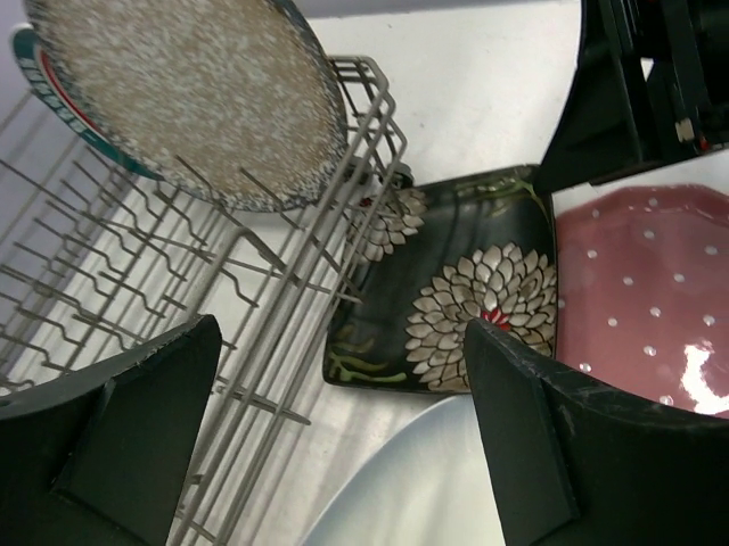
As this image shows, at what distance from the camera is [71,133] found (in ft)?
1.85

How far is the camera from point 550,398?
0.273ft

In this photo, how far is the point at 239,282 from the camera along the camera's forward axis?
48.2 cm

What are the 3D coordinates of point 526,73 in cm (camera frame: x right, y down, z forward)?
(18.4, -22.0, 47.7)

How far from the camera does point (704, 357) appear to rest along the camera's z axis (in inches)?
11.78

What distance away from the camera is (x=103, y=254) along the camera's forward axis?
1.876ft

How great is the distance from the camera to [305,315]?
436 millimetres

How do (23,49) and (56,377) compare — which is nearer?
(23,49)

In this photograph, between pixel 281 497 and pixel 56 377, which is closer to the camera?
pixel 281 497

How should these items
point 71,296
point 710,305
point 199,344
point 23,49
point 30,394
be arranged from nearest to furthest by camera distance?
point 30,394, point 199,344, point 710,305, point 23,49, point 71,296

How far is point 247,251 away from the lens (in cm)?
49.5

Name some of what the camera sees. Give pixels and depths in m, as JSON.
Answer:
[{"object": "teal-rimmed plate", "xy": [25, 63], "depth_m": 0.473}, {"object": "black floral square plate", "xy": [478, 296], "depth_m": 0.361}]

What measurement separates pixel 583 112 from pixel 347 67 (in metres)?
0.18

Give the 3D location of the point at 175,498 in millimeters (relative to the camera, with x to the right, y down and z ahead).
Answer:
(-47, 58, 117)

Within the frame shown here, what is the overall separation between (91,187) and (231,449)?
41.9cm

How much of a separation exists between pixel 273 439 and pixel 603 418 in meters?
0.36

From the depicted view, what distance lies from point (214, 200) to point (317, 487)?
30.2 centimetres

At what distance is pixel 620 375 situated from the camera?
12.33 inches
